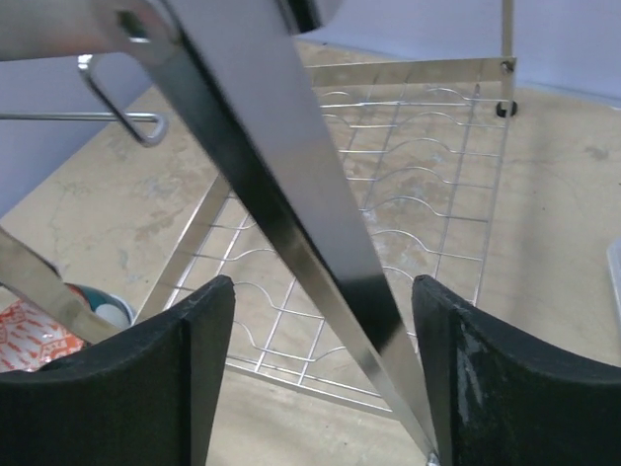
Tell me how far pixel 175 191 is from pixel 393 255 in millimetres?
326

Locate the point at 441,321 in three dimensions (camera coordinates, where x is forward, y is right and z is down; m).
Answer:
(0.111, 0.035, 0.023)

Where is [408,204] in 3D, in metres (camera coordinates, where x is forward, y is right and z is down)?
(0.460, 0.106, -0.030)

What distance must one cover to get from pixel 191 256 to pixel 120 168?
25.0 centimetres

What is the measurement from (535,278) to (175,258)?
380 mm

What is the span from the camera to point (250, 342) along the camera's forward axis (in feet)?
1.400

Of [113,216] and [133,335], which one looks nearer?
[133,335]

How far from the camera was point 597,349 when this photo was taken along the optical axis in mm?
323

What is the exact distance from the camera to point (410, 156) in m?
0.497

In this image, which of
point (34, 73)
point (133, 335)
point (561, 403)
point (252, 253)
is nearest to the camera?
point (561, 403)

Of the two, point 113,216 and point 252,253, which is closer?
point 252,253

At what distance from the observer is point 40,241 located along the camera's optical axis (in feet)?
2.062

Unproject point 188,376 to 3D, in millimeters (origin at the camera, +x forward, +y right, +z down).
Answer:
(100, -28, 33)

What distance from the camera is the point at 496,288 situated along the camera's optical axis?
37.7 cm

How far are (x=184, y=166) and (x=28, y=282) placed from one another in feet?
1.170

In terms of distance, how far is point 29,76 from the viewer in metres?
0.685

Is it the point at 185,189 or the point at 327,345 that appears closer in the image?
the point at 327,345

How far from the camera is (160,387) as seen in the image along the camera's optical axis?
0.085m

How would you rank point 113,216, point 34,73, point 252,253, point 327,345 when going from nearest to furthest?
1. point 327,345
2. point 252,253
3. point 113,216
4. point 34,73

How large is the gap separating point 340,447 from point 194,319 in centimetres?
28.9

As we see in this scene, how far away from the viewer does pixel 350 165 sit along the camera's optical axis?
1.701 feet

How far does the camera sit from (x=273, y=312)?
438mm

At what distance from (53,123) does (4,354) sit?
18.63 inches
